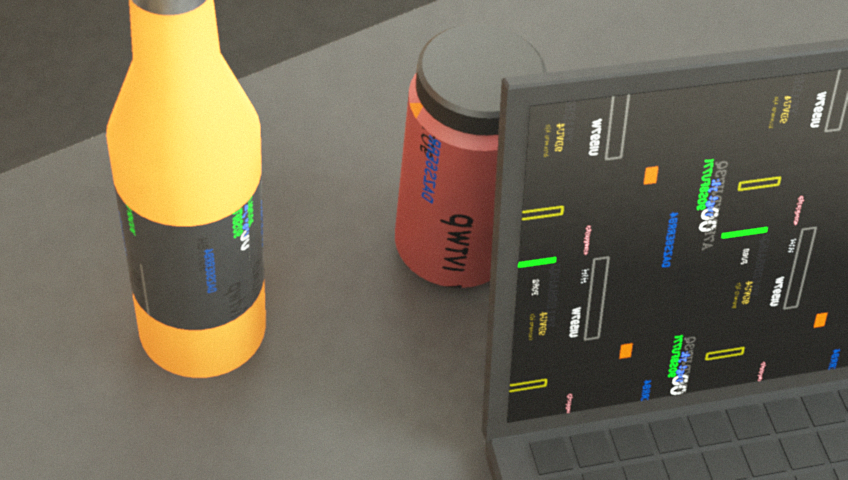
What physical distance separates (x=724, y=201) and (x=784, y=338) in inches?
3.69

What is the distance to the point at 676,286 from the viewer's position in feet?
1.87

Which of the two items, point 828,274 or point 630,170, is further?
point 828,274

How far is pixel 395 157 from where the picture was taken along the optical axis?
71.2 cm

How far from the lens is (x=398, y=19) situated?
77.6 centimetres

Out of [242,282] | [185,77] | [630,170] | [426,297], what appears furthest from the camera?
[426,297]

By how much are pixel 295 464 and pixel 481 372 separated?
0.328ft

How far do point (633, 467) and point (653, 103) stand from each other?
0.18 m

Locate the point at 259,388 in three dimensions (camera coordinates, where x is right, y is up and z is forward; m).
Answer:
(-0.076, -0.069, 0.620)

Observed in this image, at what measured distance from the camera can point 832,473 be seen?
602 mm

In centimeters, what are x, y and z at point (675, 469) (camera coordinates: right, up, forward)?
(11.2, -10.2, 59.6)

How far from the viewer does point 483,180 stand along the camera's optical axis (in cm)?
59.1

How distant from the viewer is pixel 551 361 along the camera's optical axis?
57.8 cm

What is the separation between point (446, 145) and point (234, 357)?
14.2 cm

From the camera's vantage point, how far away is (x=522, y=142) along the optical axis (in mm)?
504

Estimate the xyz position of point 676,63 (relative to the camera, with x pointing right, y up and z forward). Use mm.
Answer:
(95, 67, 503)

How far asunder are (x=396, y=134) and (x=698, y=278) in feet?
0.70

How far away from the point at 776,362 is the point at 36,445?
1.105ft

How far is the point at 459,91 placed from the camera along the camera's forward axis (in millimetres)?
567

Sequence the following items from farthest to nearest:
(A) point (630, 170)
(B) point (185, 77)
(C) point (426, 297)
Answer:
(C) point (426, 297) > (A) point (630, 170) > (B) point (185, 77)

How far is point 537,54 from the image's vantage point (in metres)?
0.58
